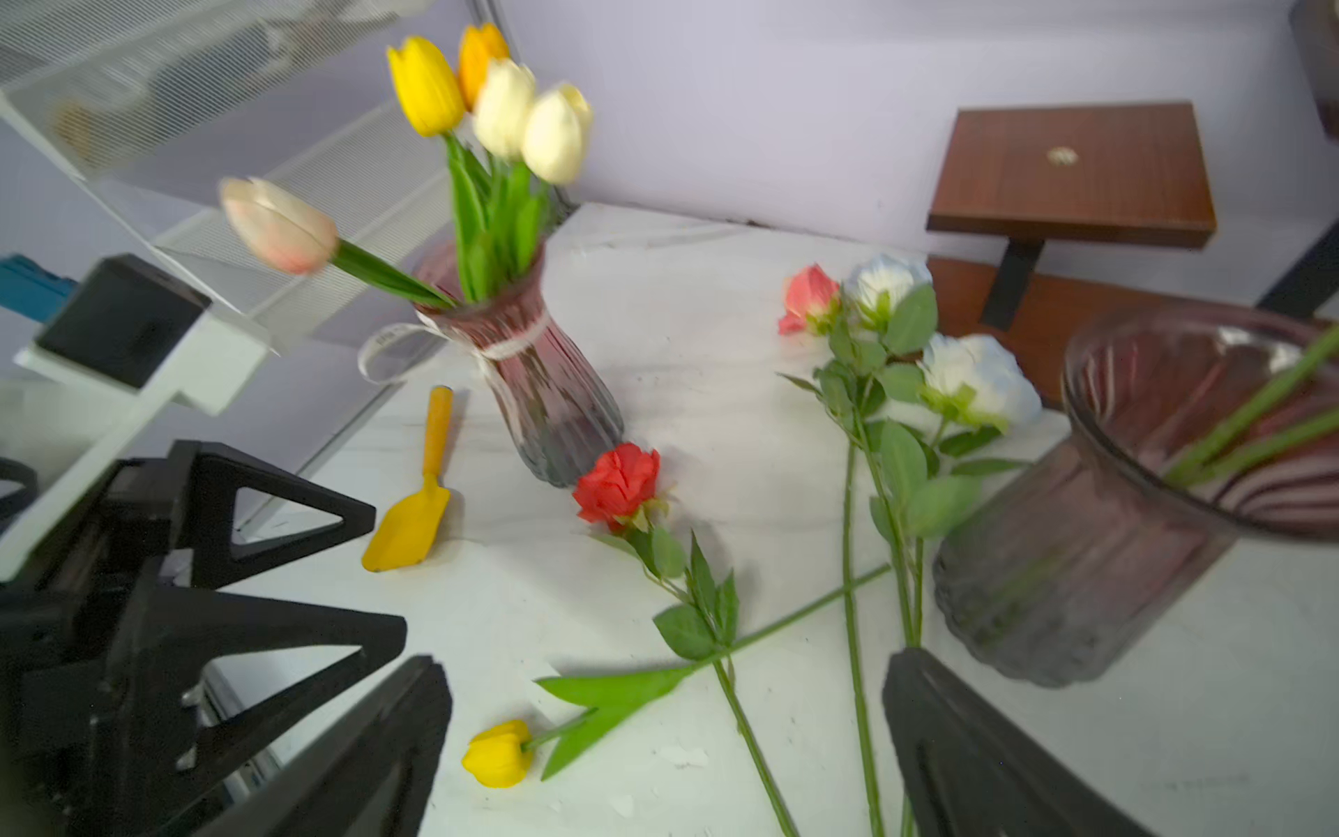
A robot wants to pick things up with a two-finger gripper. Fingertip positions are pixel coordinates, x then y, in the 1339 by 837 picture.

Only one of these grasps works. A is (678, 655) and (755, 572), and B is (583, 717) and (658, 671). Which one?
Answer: A

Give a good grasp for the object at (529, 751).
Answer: [[605, 659], [643, 731]]

